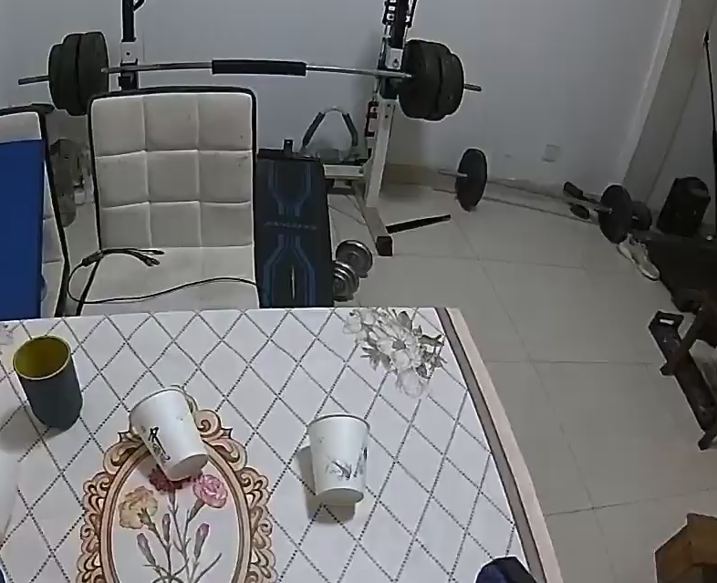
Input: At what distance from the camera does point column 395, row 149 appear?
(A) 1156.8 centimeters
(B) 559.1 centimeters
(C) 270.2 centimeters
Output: (C)
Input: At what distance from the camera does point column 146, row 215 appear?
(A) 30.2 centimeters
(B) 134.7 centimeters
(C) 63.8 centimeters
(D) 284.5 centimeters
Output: (B)
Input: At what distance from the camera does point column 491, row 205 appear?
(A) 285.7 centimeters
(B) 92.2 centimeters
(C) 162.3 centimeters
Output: (A)
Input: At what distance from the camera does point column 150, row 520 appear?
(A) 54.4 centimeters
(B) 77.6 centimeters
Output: (A)
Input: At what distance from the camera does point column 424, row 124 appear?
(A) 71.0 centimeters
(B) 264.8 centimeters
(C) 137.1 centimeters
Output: (B)
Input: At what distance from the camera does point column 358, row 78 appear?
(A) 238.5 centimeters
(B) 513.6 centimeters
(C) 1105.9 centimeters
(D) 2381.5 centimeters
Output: (A)
